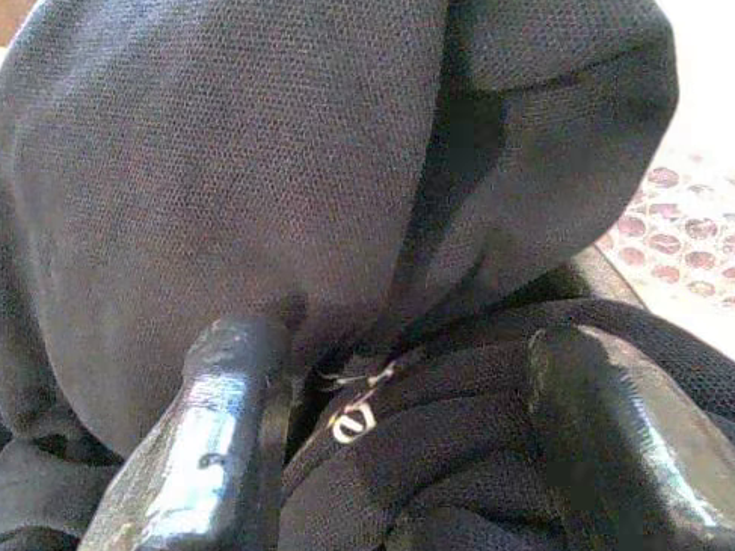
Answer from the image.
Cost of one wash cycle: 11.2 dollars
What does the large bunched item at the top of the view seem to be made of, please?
Woven or knitted fabric

I'd like the distance from the camera to the point at (x=29, y=198).
The image puts the point at (x=29, y=198) at a depth of 5.0 inches.

Calculate the distance from the point at (x=515, y=517) to the black knit garment at (x=322, y=157).
Between the point at (x=515, y=517) and the black knit garment at (x=322, y=157), the distance is 2.4 inches.

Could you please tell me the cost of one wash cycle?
One wash cycle costs 11.2 dollars.

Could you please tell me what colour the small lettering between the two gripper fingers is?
White or cream

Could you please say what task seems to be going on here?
Handling laundry with a gripper

what is distance of the point at (x=130, y=367) to the camera
In camera coordinates, the point at (x=130, y=367) has a depth of 5.4 inches.

Quick sanity check: the black knit garment at (x=322, y=157) more than 2.1 inches out from the camera? Write 1 for yes and 0 for no.
1

